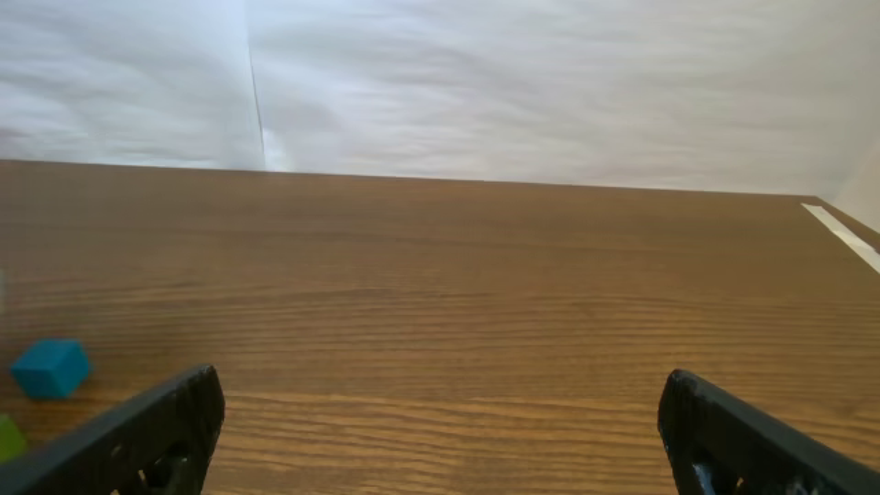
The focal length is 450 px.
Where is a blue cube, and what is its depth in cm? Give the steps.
Position in the image: (50, 370)
Edges: (33, 347), (73, 391)
Size in the image = √((73 - 33)² + (391 - 347)²) = 59 px
True size ≈ 3.9 cm
Depth = focal length × true size / size in the image = 450 × 3.9 / 59 = 29.7 cm
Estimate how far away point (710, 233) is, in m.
0.549
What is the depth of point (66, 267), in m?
0.421
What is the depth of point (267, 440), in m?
0.278
